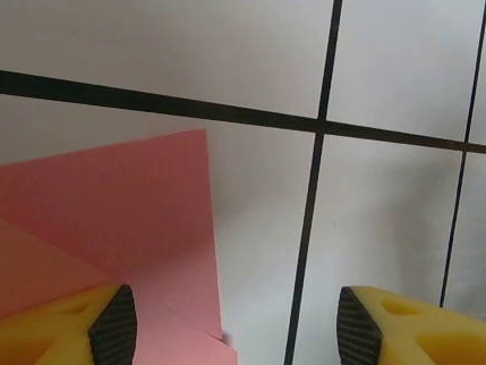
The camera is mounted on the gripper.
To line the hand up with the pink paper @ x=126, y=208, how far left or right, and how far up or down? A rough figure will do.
left: 2 cm and up: 2 cm

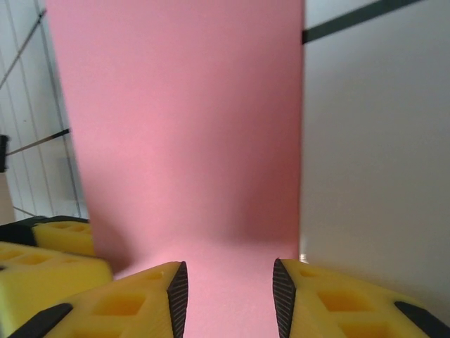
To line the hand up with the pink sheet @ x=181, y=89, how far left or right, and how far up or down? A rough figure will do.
left: 2 cm and up: 5 cm

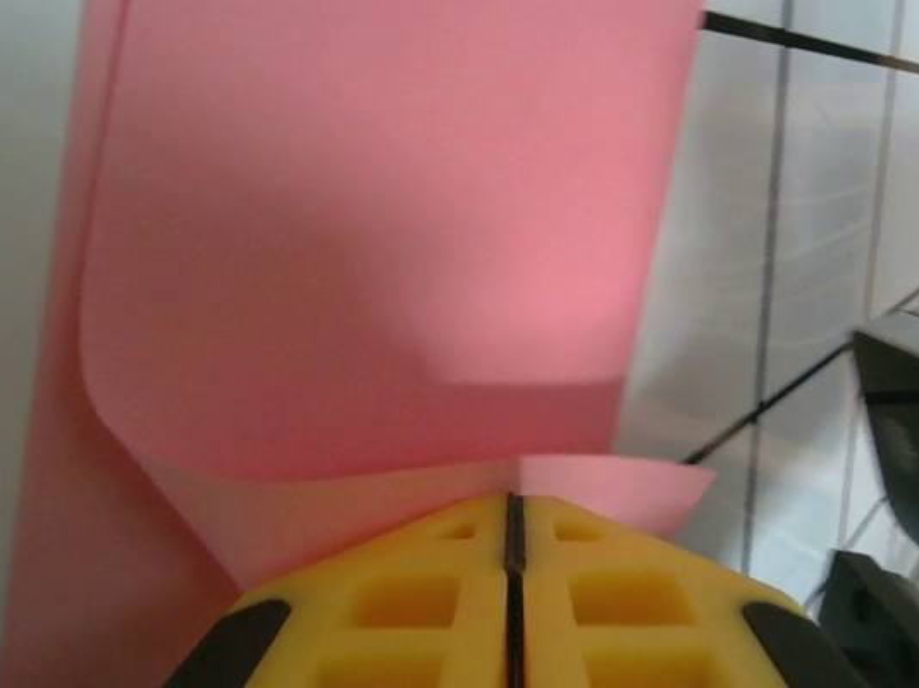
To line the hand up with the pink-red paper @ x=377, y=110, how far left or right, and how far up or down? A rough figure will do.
left: 2 cm and up: 5 cm

